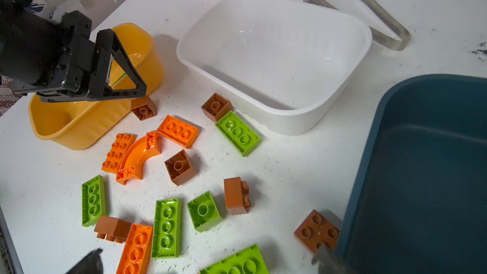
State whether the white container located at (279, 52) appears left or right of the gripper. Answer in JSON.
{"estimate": "right"}
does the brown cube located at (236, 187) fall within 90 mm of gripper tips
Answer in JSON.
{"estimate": false}
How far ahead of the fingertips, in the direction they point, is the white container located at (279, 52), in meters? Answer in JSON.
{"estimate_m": 0.313}
